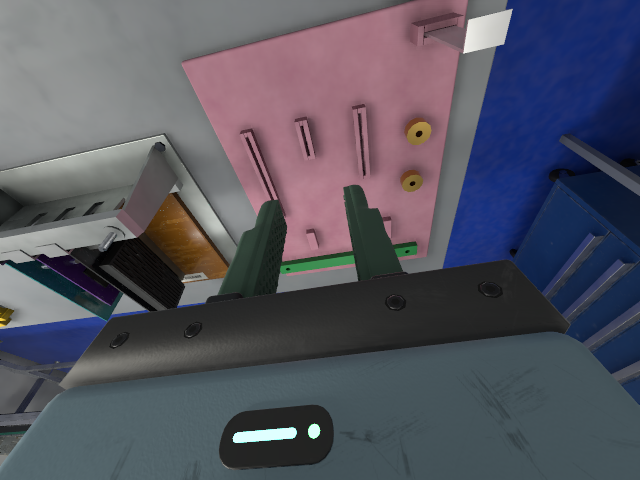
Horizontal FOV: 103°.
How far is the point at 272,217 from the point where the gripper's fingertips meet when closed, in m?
0.03

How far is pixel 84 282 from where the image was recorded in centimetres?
25.9

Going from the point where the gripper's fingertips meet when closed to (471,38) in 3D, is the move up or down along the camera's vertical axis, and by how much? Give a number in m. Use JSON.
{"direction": "up", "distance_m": 0.073}

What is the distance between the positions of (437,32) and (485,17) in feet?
0.17

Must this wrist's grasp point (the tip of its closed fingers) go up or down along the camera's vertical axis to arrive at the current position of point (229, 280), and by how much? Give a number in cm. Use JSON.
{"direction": "down", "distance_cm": 3.4}

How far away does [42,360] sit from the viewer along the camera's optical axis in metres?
2.78

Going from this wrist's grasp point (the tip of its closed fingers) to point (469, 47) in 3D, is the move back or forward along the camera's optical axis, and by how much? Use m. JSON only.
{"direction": "back", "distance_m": 0.032}

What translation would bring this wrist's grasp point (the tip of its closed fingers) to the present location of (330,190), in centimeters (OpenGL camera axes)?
(1.5, 3.3, -11.6)

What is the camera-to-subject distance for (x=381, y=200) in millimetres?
279

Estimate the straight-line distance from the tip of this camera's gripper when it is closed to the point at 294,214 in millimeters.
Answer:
142

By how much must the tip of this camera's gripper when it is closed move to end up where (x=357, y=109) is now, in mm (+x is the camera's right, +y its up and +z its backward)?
(34, 85, -52)

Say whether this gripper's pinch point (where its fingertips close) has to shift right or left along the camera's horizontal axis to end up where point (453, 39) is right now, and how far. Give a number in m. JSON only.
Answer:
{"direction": "right", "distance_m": 0.075}

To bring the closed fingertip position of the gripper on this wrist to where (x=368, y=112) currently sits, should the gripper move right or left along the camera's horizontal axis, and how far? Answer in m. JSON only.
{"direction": "right", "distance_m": 0.044}

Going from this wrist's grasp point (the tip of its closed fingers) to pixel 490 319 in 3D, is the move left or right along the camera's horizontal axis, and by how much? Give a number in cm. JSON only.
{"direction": "right", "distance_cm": 3.8}

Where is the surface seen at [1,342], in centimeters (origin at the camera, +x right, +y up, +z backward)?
(-302.6, -97.4, -243.1)

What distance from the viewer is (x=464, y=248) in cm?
160.2

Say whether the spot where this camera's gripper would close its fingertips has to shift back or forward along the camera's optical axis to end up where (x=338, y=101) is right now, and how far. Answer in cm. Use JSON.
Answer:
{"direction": "forward", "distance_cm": 5.4}

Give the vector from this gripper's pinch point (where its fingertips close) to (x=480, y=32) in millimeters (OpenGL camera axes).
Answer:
(76, 75, 36)
